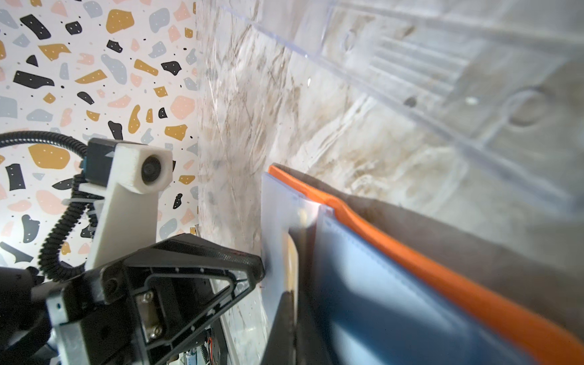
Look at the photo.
The surface at 92,96 is at a depth of 517 millimeters.
When the surface at 161,58 and the surface at 413,74 are compared by distance to the camera, the closer is the surface at 413,74.
Between the surface at 161,58 and the surface at 350,295, the distance is 673 millimeters.
In this photo, of the surface at 350,295 and the surface at 427,243, the more distant one is the surface at 350,295.
